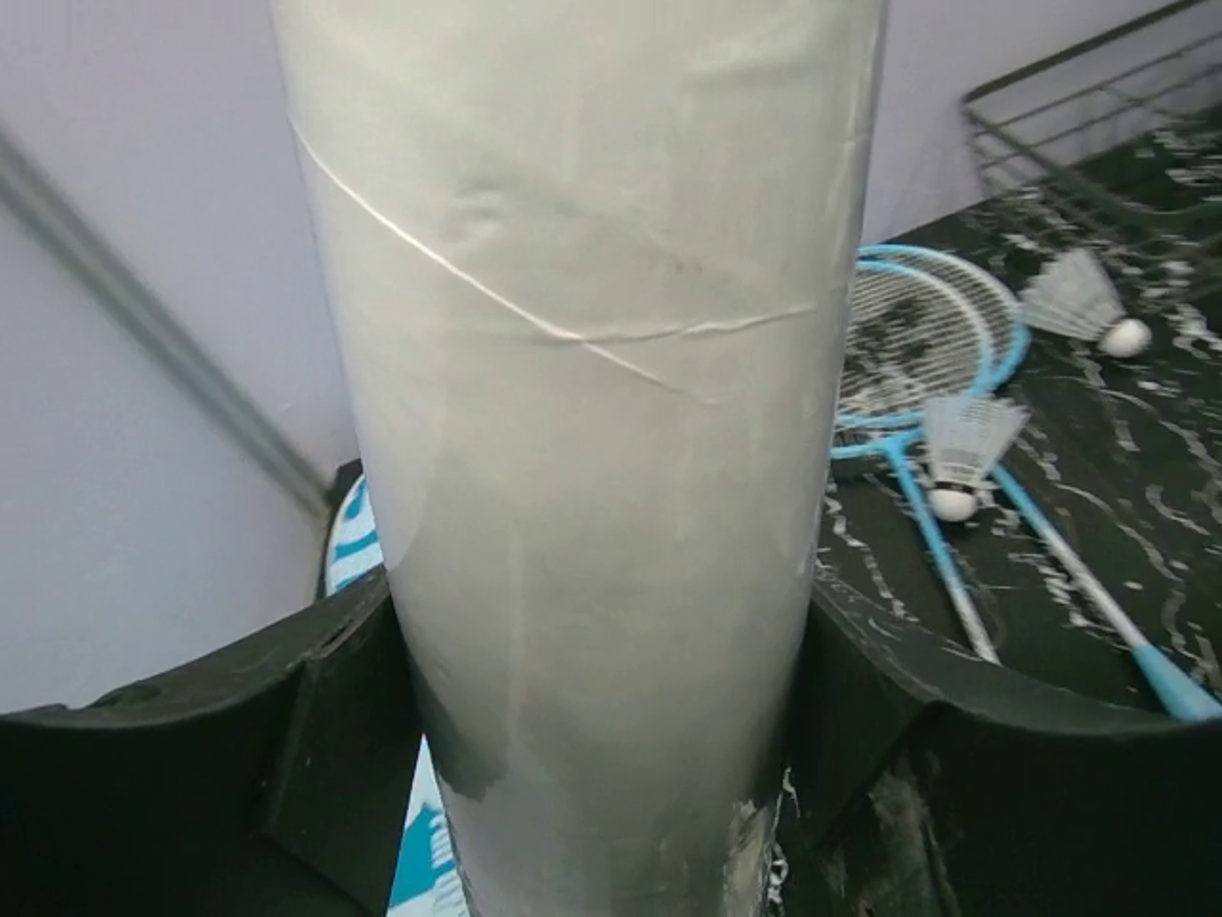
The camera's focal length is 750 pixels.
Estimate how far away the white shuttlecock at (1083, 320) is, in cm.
52.0
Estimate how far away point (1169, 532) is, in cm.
42.2
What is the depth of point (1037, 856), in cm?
5.8
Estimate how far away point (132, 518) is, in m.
0.547
